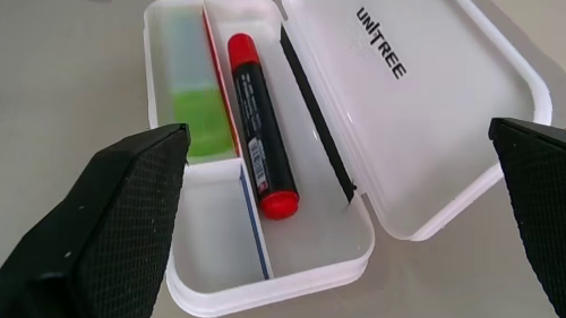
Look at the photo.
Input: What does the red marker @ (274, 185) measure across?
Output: Best guess: 1.7 cm.
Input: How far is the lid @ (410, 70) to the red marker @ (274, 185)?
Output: It comes to 7.6 cm.
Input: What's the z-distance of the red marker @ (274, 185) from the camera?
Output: 19.2 cm.
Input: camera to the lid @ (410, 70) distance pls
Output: Close to 19.0 cm.
